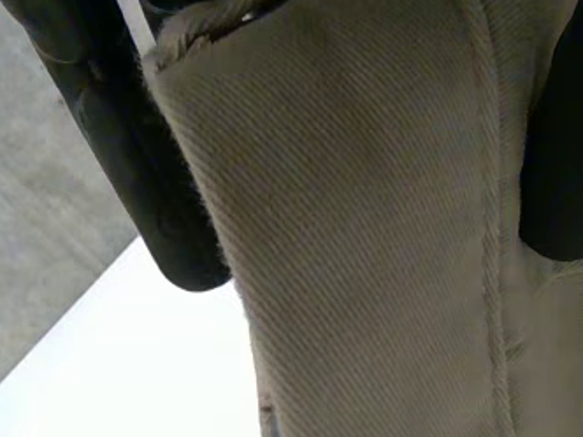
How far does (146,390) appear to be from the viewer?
47.5cm

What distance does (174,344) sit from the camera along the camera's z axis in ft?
1.66

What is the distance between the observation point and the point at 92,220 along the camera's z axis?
78.2cm

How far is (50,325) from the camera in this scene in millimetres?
750

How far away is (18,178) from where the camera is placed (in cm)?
74.1

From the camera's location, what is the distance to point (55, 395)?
0.57m

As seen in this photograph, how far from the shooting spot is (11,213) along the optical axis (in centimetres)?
73.7

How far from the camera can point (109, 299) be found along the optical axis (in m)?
0.68

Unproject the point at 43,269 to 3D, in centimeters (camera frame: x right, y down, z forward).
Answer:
(-25.5, 5.4, 75.0)

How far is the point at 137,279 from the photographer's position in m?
0.67

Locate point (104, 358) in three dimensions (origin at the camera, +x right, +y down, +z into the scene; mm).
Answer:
(-149, 114, 570)

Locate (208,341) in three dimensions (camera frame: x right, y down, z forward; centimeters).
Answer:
(-5.6, 8.4, 47.6)
